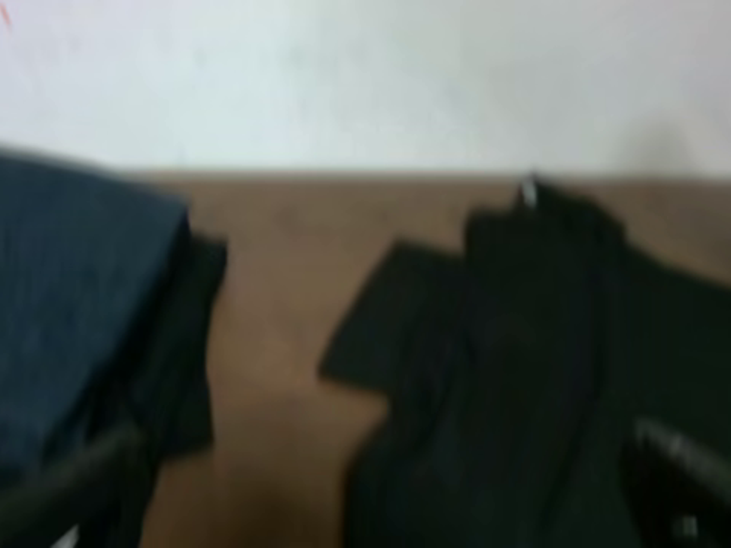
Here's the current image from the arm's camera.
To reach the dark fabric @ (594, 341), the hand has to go right.
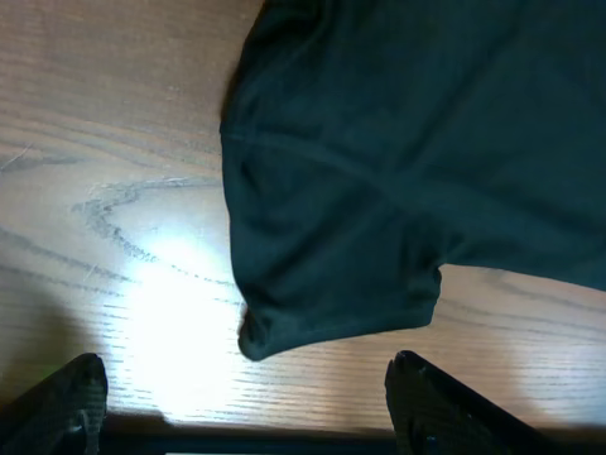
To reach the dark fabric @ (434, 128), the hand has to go right.
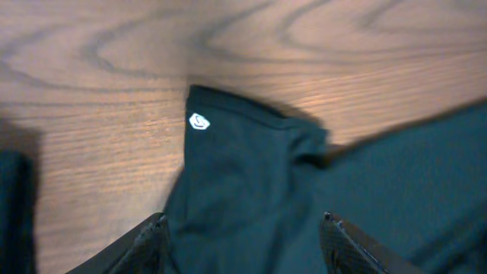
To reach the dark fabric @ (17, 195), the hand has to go left.
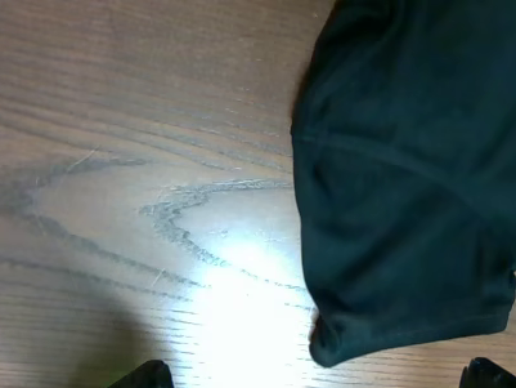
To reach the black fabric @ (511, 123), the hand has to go right.
